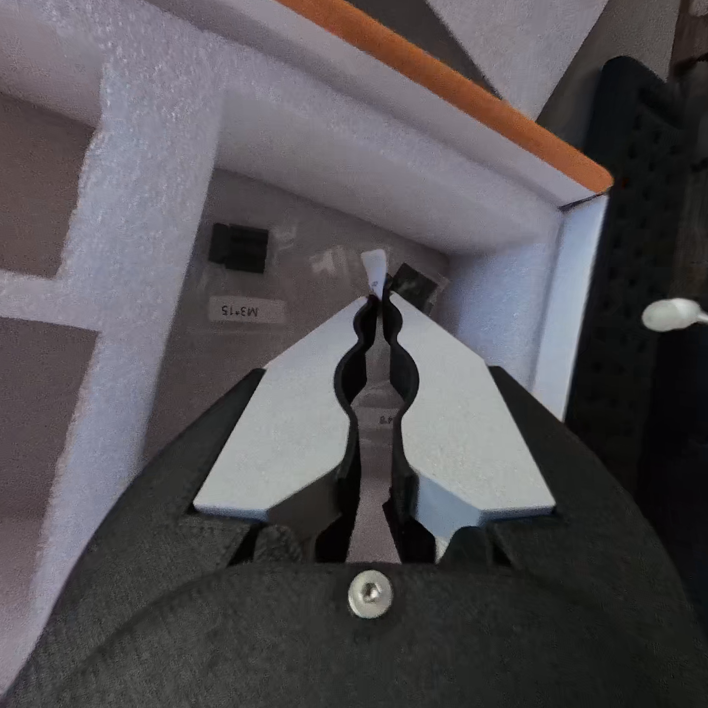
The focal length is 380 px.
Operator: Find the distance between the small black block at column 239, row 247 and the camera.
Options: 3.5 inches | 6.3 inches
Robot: 6.3 inches
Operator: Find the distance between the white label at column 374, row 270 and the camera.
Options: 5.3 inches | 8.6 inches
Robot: 5.3 inches
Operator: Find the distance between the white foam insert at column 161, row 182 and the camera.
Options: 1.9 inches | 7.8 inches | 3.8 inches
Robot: 3.8 inches
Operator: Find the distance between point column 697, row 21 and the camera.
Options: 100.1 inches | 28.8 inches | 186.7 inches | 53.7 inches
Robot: 53.7 inches
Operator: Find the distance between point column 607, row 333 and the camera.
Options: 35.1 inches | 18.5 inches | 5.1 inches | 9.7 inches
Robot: 9.7 inches
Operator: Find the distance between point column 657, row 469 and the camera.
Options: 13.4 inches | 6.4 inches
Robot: 13.4 inches
